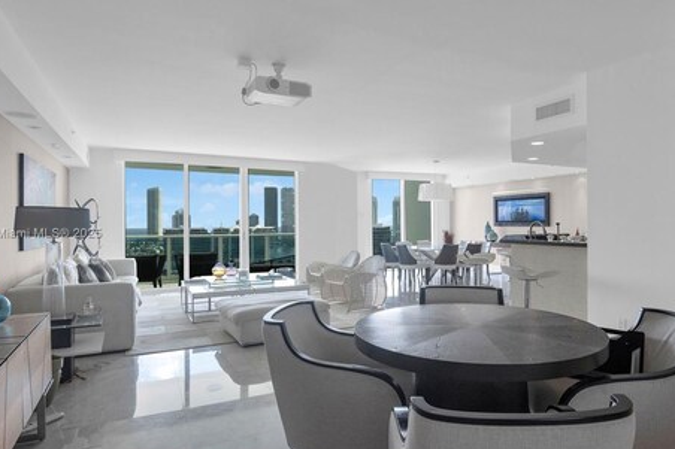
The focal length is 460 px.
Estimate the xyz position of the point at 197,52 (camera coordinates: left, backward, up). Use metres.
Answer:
(1.02, -3.58, 1.28)

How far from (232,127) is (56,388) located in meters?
3.86

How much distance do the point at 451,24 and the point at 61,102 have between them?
4171mm

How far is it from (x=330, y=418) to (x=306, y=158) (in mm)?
7682

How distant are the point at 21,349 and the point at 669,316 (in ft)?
10.1

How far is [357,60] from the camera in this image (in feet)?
11.9

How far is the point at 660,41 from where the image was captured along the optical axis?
2934 mm

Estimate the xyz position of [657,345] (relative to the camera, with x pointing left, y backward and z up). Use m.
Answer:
(-1.52, -1.99, -0.57)

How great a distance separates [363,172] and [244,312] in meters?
6.70

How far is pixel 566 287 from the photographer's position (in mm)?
4727

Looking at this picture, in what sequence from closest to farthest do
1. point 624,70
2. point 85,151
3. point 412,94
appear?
point 624,70 → point 412,94 → point 85,151

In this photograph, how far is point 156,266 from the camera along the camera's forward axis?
8607 millimetres

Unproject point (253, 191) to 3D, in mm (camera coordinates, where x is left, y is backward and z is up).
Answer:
(1656, -9521, 658)

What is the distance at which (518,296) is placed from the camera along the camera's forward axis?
5952 mm

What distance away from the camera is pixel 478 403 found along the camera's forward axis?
1.91 metres

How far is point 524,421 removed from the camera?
970 millimetres

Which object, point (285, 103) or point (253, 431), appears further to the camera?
point (285, 103)

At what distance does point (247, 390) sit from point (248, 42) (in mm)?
2511

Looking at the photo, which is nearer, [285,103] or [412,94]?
[285,103]

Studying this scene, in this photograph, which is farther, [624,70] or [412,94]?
[412,94]

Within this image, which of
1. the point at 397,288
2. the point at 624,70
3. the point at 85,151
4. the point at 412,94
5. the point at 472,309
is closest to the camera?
the point at 472,309

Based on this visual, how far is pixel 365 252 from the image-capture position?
10.9 metres

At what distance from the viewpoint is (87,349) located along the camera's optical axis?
11.1 ft
